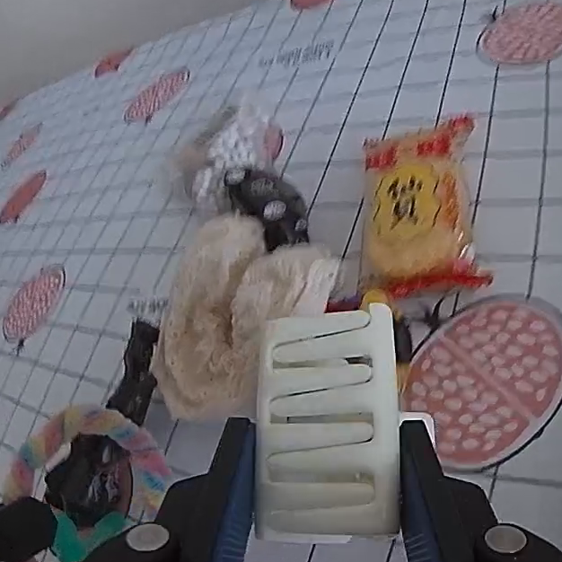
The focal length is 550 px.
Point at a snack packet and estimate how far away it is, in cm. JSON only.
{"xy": [416, 213], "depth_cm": 21.3}
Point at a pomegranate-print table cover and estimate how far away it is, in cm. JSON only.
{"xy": [57, 229], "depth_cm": 41.3}
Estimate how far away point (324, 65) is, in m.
0.357
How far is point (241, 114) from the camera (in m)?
0.302
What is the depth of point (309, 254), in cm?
19.9
